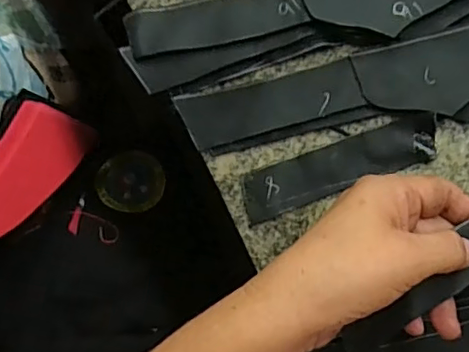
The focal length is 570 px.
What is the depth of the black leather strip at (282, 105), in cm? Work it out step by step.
Edges: (185, 126), (358, 84)
Actual span ≈ 10.3 cm
Span in the image = √((358 - 185)² + (126 - 84)²) = 178 px
Distance from the camera = focal length × actual span / span in the image = 570 × 10.3 / 178 = 33.0 cm
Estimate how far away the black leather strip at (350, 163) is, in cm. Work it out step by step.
Edges: (243, 202), (435, 133)
Actual span ≈ 12.0 cm
Span in the image = √((435 - 243)² + (202 - 133)²) = 204 px
Distance from the camera = focal length × actual span / span in the image = 570 × 12.0 / 204 = 33.5 cm
